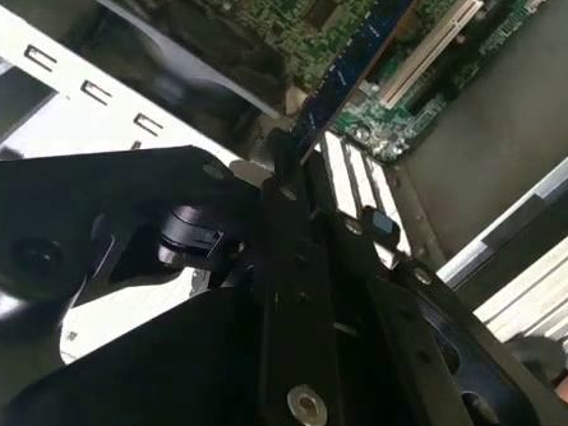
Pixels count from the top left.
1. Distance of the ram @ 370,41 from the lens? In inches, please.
5.3
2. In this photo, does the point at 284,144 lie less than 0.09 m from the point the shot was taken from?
No
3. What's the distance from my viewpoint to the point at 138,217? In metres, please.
0.094
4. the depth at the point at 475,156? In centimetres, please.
30.3
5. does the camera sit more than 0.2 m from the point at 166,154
No
